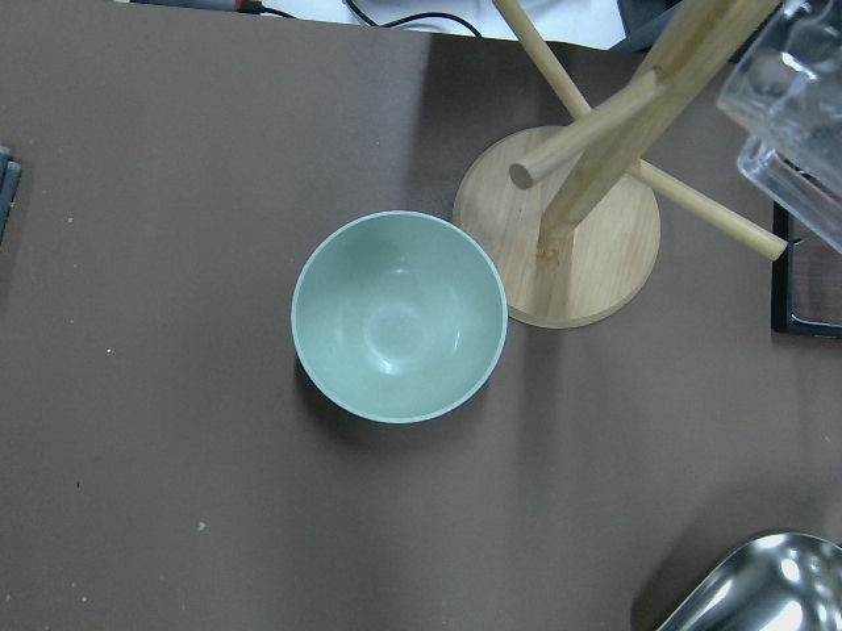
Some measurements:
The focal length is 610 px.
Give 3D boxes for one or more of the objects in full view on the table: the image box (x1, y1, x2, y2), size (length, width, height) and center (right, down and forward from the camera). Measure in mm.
- light green bowl: [292, 210, 508, 423]; [131, 130, 53]; [-14, 4, 407] mm

